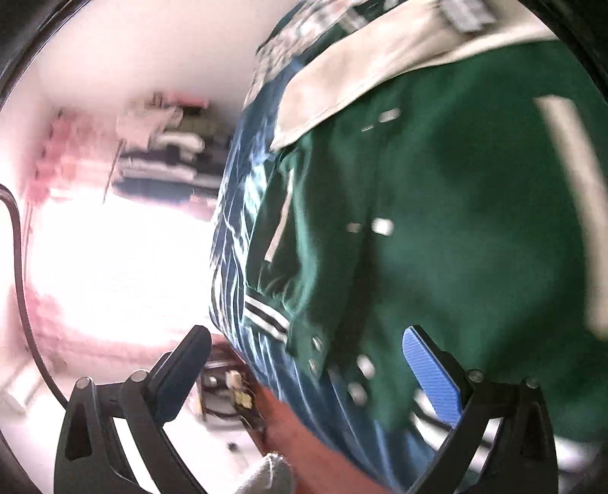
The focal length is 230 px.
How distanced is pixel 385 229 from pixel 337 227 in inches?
2.41

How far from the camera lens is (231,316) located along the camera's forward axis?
52.4 centimetres

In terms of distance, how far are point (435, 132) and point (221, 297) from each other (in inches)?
24.80

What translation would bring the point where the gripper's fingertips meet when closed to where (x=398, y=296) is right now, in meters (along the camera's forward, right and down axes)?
(0.035, 0.072, -0.004)

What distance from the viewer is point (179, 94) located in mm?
1331

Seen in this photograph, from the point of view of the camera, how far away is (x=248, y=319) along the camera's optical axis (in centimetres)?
36.4

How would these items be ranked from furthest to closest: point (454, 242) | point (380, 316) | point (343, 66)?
1. point (343, 66)
2. point (380, 316)
3. point (454, 242)

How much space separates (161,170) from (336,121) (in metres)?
1.59

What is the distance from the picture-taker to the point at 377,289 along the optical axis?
18.6 cm

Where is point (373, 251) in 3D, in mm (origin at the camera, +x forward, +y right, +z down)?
(196, 59, -4)

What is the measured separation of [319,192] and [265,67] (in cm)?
85.2

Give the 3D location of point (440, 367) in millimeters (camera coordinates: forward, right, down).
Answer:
(66, 49, 40)

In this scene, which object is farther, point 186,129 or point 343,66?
point 186,129

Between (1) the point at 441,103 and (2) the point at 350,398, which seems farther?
(2) the point at 350,398

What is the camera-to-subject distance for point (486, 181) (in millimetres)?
111

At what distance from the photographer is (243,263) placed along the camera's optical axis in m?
0.49

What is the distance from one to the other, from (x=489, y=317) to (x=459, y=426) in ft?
0.30

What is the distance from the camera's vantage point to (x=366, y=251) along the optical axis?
0.20 metres

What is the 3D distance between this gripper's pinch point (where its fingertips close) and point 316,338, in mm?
113

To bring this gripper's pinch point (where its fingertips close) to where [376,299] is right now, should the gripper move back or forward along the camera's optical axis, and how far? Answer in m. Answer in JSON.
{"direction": "forward", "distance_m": 0.055}

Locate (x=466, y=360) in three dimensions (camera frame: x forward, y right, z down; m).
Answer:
(0.107, 0.100, 0.064)

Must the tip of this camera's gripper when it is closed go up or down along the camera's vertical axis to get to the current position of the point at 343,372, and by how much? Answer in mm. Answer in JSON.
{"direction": "down", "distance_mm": 76}

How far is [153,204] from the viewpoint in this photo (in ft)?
5.04

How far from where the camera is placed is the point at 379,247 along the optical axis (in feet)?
0.62

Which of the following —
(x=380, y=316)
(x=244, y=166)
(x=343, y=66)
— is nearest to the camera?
(x=380, y=316)

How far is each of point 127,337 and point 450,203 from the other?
7.930 ft
